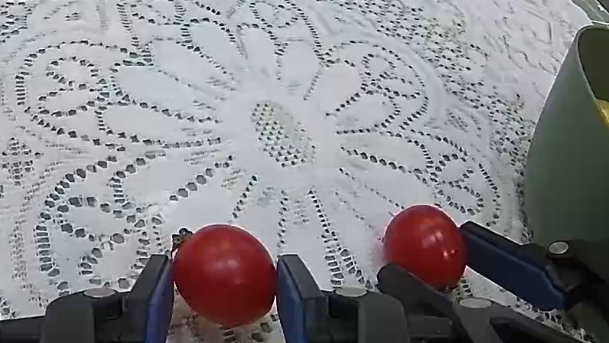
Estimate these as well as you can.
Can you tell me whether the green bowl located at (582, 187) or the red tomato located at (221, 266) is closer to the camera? the red tomato
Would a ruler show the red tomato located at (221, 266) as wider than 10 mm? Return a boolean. true
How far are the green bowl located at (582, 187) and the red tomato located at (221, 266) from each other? approx. 15.2 cm
